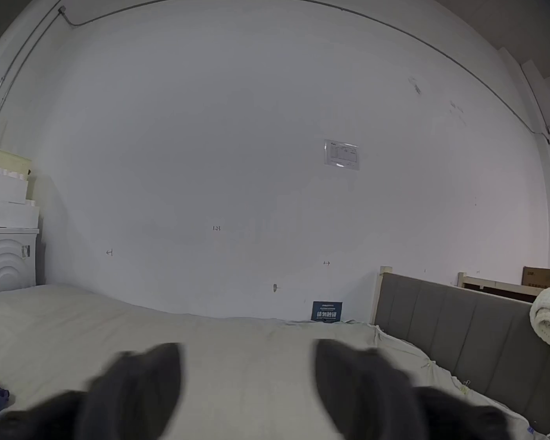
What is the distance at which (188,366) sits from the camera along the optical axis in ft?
1.74

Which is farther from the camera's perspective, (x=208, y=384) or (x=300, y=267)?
(x=300, y=267)

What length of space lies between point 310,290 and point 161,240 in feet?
2.83

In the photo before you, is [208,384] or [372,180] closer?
[208,384]

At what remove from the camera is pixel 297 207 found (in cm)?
120.6

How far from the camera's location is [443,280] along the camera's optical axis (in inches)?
50.64

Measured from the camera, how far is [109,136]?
1.12 metres

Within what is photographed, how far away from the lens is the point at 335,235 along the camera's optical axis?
121.6 cm

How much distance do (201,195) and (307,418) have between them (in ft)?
3.57

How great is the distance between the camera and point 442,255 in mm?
1302

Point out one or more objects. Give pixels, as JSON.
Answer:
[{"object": "grey headboard", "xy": [465, 335]}]

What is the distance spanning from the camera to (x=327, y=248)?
120.3 centimetres

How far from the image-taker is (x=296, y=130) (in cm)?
125.1

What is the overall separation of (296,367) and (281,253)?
0.63 m

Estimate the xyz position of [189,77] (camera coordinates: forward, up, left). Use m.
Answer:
(1.212, 0.955, 0.526)

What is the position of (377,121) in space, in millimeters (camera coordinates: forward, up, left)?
(1331, 672, -697)

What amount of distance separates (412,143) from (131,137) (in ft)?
6.09

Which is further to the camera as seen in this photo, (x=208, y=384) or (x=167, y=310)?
(x=167, y=310)
